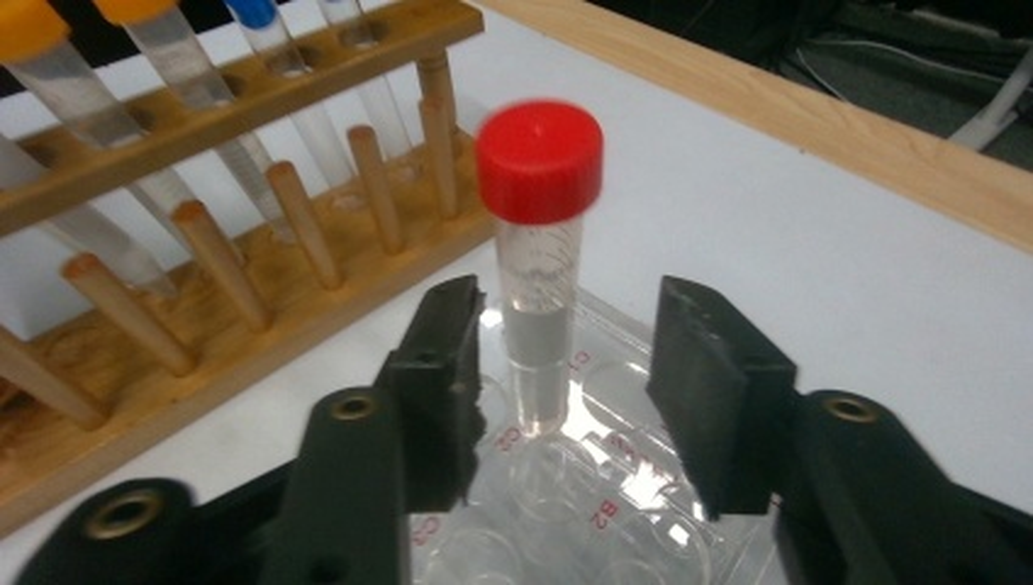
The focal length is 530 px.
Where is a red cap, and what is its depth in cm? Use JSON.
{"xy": [539, 140], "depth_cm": 8.2}
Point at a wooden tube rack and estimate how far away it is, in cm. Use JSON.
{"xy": [59, 457], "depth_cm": 17.3}
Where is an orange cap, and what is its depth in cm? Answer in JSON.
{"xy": [32, 30], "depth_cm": 13.7}
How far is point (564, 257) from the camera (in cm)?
9.5
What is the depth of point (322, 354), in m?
0.213
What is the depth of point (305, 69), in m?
0.195
